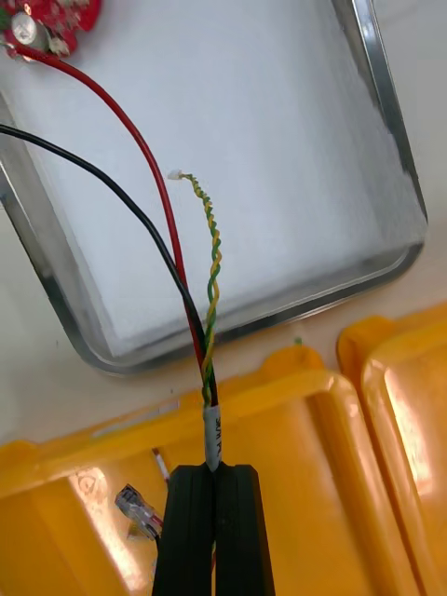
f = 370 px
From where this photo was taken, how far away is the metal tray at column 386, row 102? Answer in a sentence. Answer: I'd say 22.7 cm.
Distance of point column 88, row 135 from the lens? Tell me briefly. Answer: Roughly 25.6 cm.
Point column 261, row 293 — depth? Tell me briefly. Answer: Maybe 27.7 cm.
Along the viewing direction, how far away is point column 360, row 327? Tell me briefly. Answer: Close to 28.2 cm.
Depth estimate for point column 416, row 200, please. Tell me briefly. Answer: Roughly 23.4 cm.
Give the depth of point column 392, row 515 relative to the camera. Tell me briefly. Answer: Around 25.1 cm.
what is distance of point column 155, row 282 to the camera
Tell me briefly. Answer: Depth: 27.9 cm.
